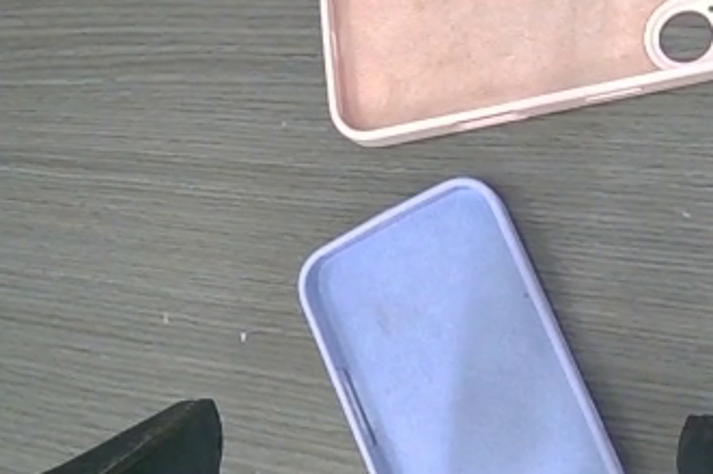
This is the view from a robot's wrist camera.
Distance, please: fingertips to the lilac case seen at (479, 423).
Approximately 12.7 cm.
